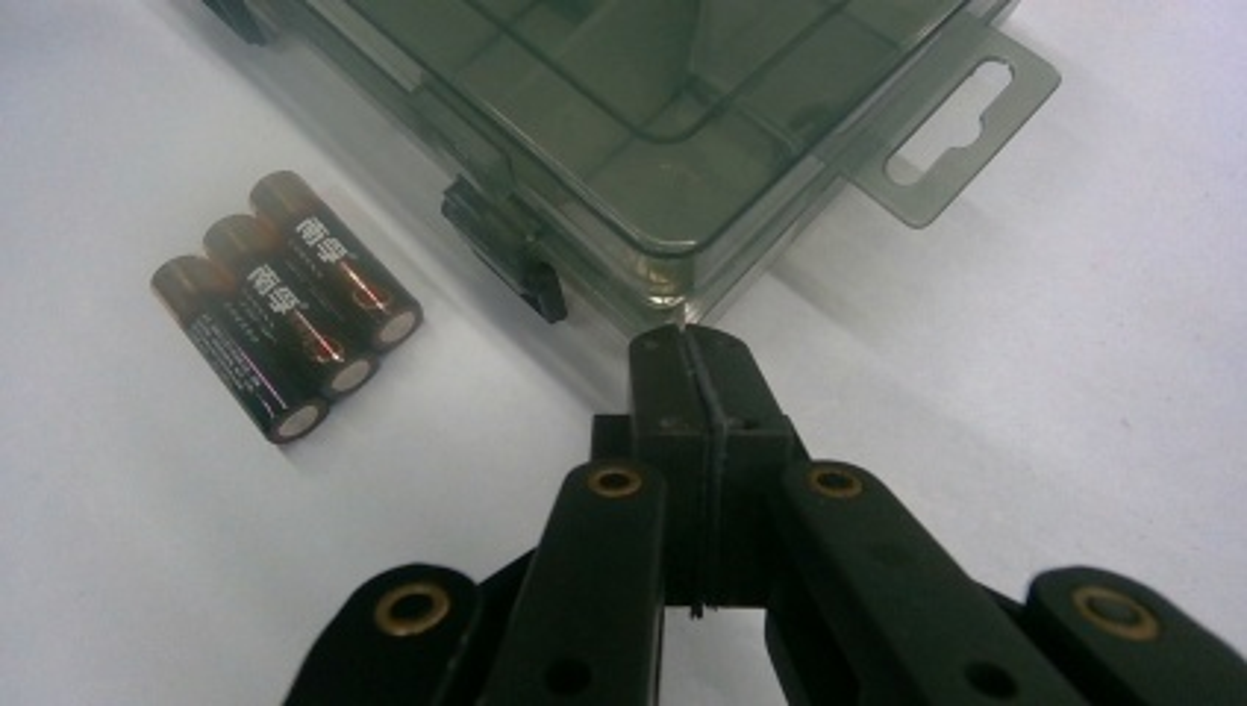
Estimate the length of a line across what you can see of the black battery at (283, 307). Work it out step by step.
True span ≈ 1.5 cm
Edges: (259, 329), (307, 287)
Apparent span = √((307 - 259)² + (329 - 287)²) = 64 px
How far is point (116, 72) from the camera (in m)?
0.179
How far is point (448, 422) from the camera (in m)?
0.143
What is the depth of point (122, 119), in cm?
17.4
